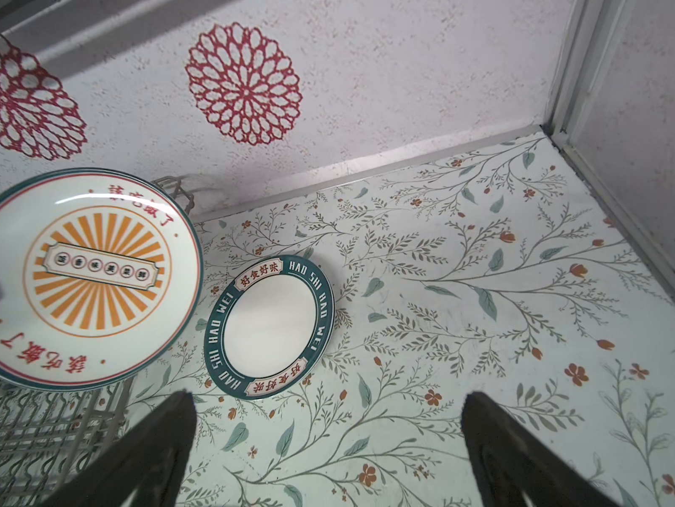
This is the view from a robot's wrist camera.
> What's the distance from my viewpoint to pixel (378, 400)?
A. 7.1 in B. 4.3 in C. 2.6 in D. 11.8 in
D.
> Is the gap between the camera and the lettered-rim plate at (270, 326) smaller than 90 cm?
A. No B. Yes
B.
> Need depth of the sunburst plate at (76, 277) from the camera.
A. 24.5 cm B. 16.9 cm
A.
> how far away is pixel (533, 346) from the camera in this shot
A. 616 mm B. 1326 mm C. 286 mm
C.
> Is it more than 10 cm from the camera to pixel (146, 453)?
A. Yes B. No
B.
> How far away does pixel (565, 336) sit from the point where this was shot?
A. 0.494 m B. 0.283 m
B.
